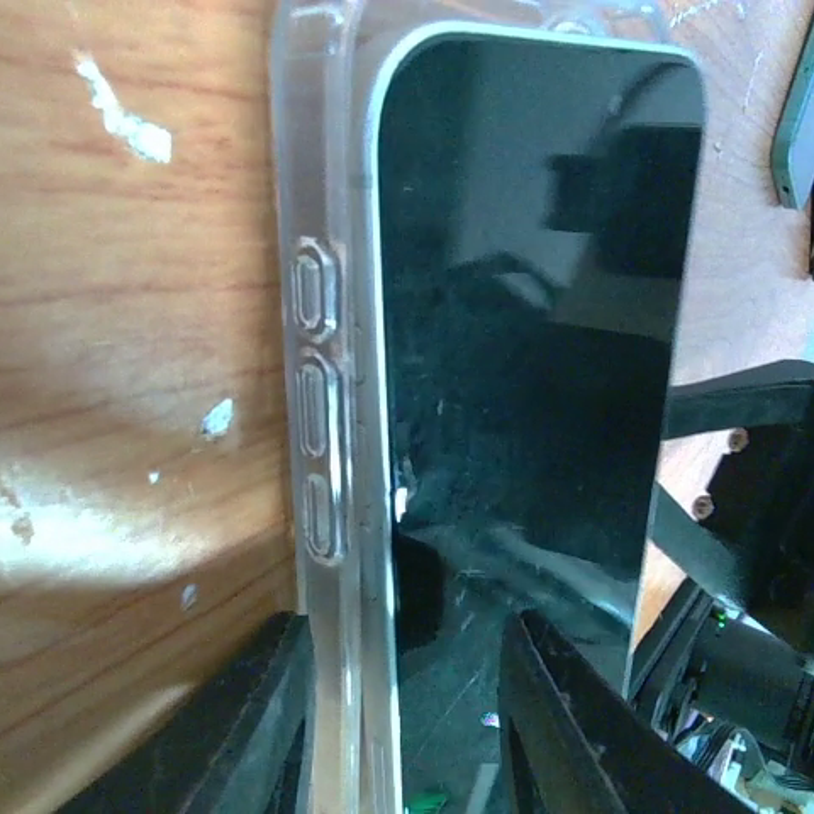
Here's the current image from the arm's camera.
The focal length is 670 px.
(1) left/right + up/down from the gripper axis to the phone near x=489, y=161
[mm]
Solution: 9 mm to the right, 65 mm up
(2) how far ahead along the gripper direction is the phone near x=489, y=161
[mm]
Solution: ~10 mm
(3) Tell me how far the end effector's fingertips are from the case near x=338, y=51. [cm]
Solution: ~7.7 cm
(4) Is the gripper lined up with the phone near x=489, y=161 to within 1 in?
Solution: No
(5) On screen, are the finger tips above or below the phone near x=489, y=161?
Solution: Below
